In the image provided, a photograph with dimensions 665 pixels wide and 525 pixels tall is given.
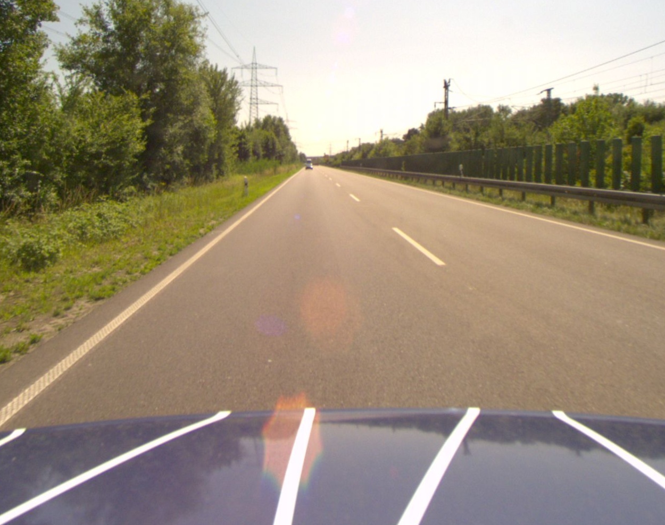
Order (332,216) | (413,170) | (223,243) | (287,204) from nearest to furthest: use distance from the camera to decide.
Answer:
(223,243) < (332,216) < (287,204) < (413,170)

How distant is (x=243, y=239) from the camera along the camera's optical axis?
35.3 feet

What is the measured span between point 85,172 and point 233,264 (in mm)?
13263

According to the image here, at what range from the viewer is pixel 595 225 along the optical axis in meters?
11.4

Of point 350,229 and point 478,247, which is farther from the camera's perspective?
point 350,229

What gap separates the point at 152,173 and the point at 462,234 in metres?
16.6

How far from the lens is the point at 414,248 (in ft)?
30.5

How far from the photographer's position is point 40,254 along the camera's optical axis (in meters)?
7.48

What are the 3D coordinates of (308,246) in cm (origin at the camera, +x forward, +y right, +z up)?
(968, -49, 35)

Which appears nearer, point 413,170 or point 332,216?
point 332,216

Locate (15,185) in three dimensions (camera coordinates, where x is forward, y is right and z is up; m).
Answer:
(12.04, -8.21, 1.96)

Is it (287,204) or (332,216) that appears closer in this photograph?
(332,216)

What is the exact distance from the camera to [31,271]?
7.29 meters

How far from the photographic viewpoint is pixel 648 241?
31.3ft

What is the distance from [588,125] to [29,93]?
788 inches

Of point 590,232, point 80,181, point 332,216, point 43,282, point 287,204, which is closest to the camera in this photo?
point 43,282

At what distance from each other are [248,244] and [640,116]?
171 ft

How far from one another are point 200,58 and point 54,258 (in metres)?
21.2

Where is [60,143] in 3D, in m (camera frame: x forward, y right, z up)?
(13.17, -7.82, 3.38)

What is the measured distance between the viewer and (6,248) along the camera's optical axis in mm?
7216

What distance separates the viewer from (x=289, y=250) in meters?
9.36

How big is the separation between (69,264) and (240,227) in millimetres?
4903

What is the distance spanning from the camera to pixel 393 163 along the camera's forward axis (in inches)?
1636
